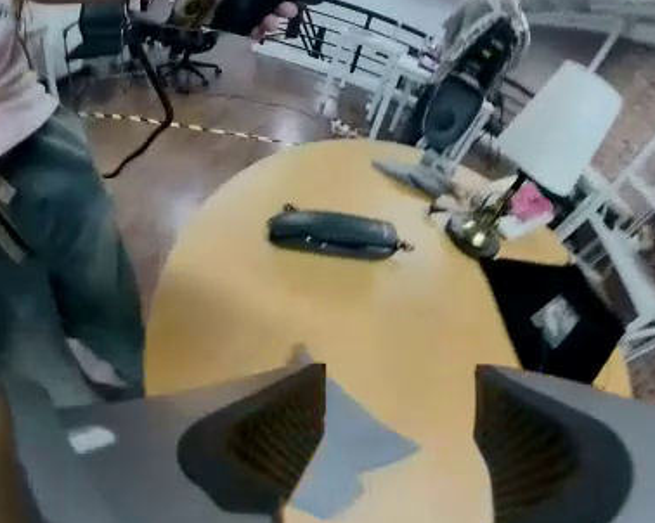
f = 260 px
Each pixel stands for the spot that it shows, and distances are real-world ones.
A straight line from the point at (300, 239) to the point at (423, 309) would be 21.4 cm long.
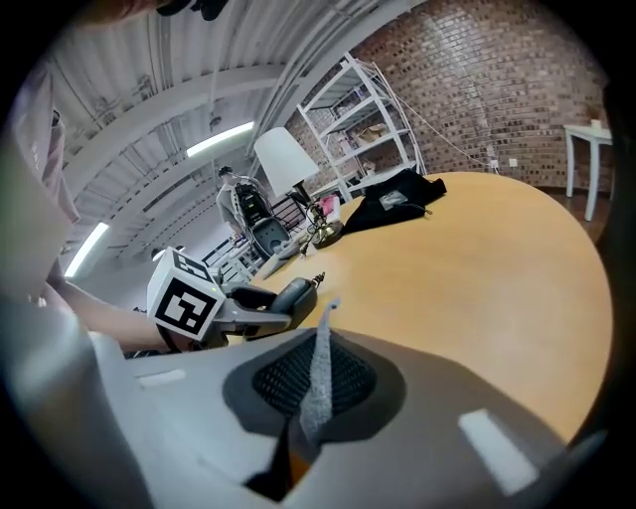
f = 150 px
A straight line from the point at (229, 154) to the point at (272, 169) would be 407.4 cm long.
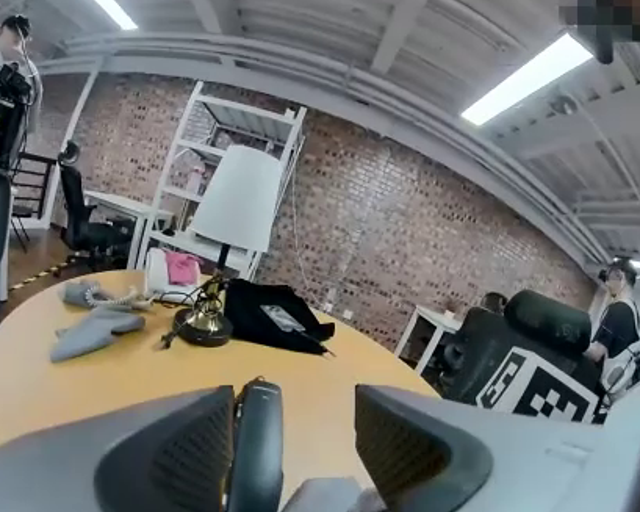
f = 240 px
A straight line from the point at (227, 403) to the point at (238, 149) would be 40.7 cm long.
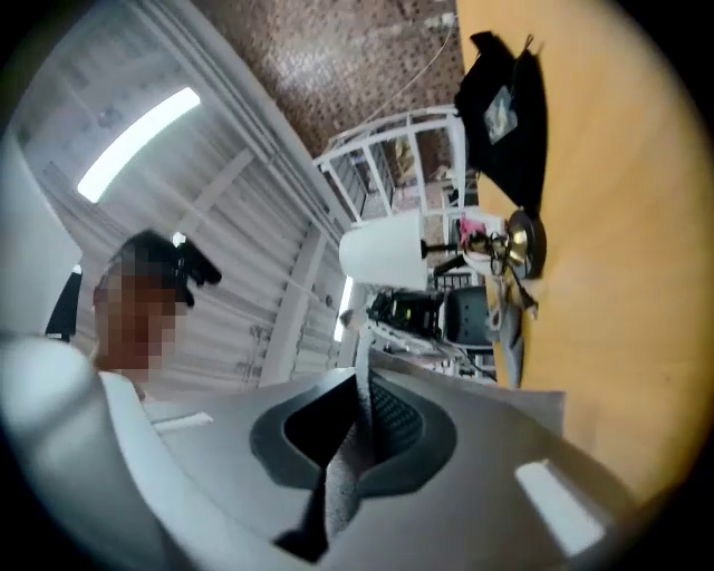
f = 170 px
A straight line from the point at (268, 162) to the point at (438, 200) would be 238.8 cm long.
